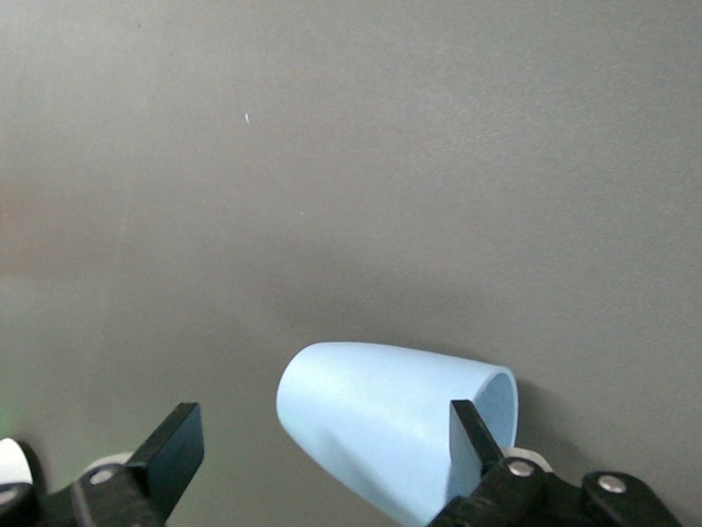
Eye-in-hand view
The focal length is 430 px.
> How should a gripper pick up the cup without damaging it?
Grip its wall gently, without squeezing hard
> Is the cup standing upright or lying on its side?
Lying on its side
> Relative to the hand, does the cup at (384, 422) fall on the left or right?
right
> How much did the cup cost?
The photo can't show what the cup cost.
